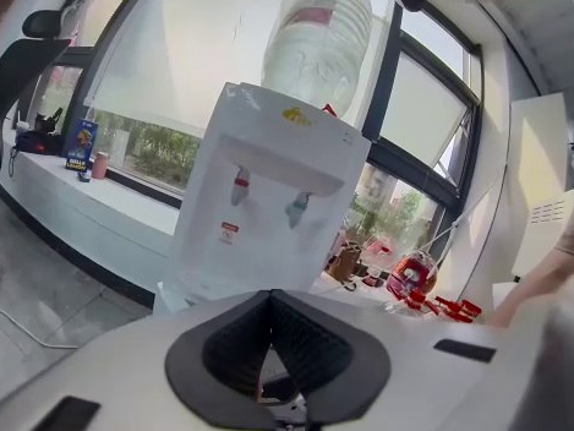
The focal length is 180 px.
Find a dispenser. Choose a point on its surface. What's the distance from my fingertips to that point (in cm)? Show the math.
Where the fingertips would meet: at (282, 287), depth ≈ 11.0 cm
Dispenser: at (271, 198), depth ≈ 33.5 cm
Forward = object depth − fingertip depth = 33.5 − 11.0 = 22.5 cm
Right of the fingertips ≈ -0.5 cm
Down from the fingertips ≈ -6.0 cm
Straight-line distance = √(forward² + right² + down²) = √(22.5² + (-0.5)² + (-6.0)²) = 23.3 cm
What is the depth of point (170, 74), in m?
0.841
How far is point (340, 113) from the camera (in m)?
0.416
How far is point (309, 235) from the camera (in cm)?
34.8
